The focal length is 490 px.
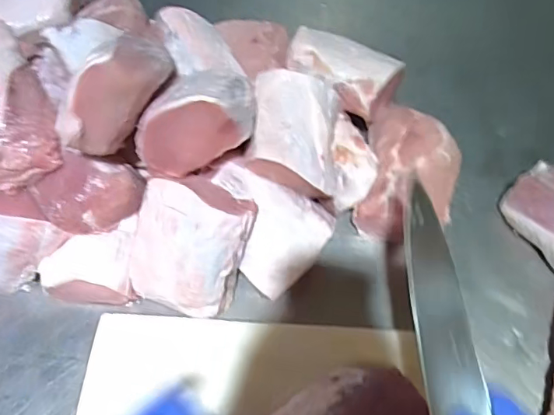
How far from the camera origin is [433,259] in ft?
1.486

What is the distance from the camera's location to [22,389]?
1.779 feet

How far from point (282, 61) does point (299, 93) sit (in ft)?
0.498

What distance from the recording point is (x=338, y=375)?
496 millimetres

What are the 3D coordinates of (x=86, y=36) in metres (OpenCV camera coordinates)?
(-0.221, -0.198, 0.576)

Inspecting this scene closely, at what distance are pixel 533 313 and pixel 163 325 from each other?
0.435 m

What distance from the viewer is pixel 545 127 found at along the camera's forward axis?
0.721 metres

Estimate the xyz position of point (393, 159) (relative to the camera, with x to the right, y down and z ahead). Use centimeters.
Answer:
(14.6, -6.0, 61.2)

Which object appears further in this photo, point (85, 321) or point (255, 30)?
point (255, 30)

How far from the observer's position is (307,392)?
19.15 inches

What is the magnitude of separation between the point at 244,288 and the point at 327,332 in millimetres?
112

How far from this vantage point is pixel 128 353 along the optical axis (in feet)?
1.790

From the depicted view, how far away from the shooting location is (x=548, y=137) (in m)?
0.711

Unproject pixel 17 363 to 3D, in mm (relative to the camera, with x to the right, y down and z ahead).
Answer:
(-288, 173, 552)

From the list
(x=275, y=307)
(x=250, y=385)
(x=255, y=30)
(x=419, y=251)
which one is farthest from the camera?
(x=255, y=30)

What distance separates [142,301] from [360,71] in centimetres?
40.6

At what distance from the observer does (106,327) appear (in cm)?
54.8

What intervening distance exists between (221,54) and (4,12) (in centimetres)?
36.1

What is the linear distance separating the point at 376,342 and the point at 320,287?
0.104 metres

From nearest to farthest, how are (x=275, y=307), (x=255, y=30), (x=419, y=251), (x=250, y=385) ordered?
(x=419, y=251) → (x=250, y=385) → (x=275, y=307) → (x=255, y=30)

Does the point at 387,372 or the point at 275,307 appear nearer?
the point at 387,372

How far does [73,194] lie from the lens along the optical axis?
522 mm

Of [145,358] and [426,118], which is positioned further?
[426,118]
